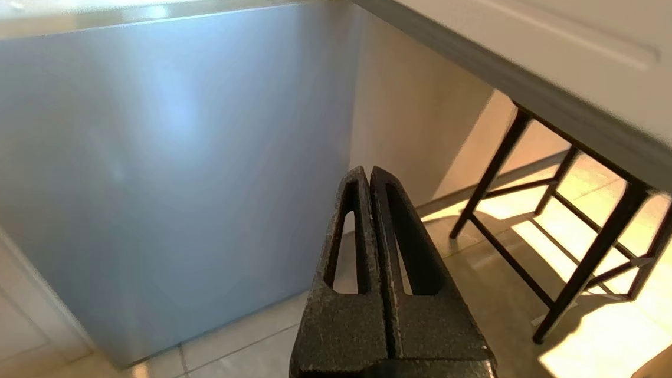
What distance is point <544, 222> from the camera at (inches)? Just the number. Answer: 54.7
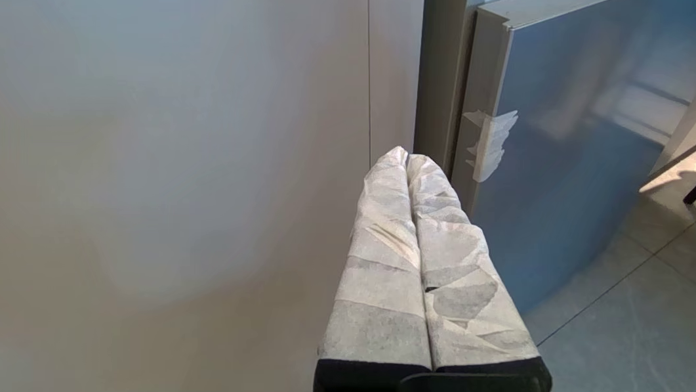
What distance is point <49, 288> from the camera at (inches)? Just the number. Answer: 14.6
